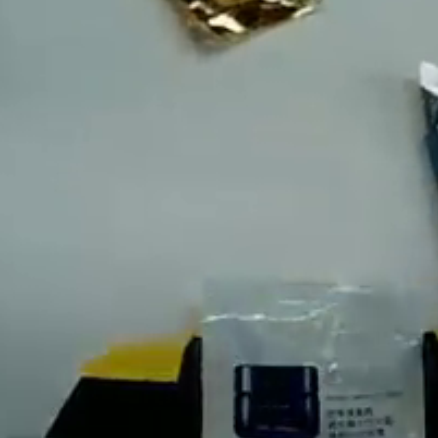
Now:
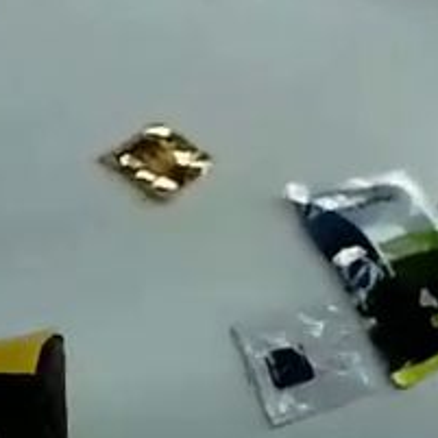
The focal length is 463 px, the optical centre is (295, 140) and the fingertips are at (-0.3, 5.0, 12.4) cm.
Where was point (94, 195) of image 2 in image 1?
[130, 26]
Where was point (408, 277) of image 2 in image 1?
out of view
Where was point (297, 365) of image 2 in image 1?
[291, 405]
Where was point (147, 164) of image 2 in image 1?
out of view
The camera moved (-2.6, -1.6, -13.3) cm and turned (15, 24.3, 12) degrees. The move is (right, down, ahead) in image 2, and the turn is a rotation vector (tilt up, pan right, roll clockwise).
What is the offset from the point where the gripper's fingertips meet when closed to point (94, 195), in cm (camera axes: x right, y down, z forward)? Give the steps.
Match in image 1: (130, 26)
Lens distortion: large, but it has little effect on this depth
With the camera's turn undone = (130, 26) rotated by (-15, -24.3, -12) degrees = (-157, 207)
Shift in x = -157 - 94 = -251 px
Pixels from centre = -157 - 295 = -452 px
Depth = (focal length × move right - pixels from centre × move ahead) / shift = (463 × (-2.6) - (-452) × (-13.3)) / (-251) = (-1203.8 - 6011.6) / (-251) = -7215.4 / (-251) = 28.7 cm
Right of the camera ≈ -13.5 cm
Down from the camera ≈ 3.6 cm
Offset = (right, down, depth) - fingertips = (-13.5, 3.6, 28.7) - (-0.3, 5.0, 12.4) = (-13.2, -1.4, 16.3) cm
Would the fingertips close on that exact spot? no
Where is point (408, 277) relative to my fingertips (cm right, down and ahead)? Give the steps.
Match in image 1: out of view, so can't triangulate
Depth ≈ 29.0 cm
Right of the camera ≈ 7.4 cm
Down from the camera ≈ 9.1 cm
Offset = (right, down, depth) - fingertips = (7.4, 9.1, 29.0) - (-0.3, 5.0, 12.4) = (7.7, 4.1, 16.6) cm
Would the fingertips close on that exact spot? no
